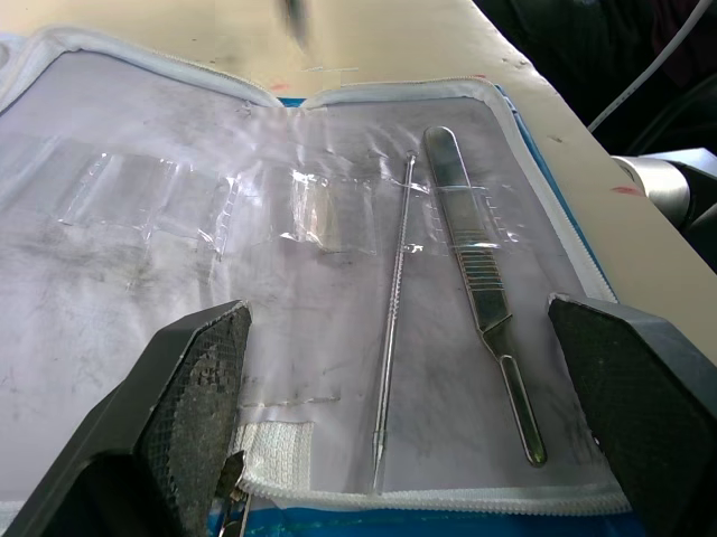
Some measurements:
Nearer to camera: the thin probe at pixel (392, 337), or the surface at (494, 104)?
The thin probe at pixel (392, 337).
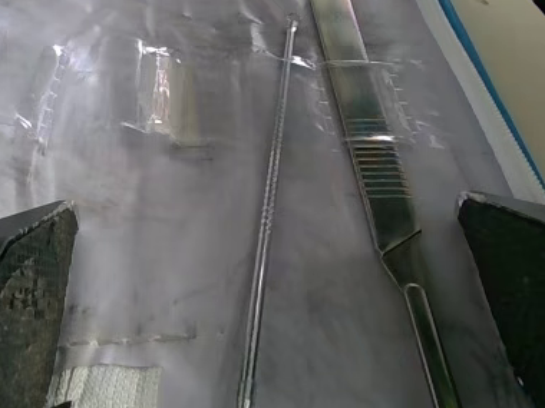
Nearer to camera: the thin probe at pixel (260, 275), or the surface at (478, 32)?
The thin probe at pixel (260, 275).
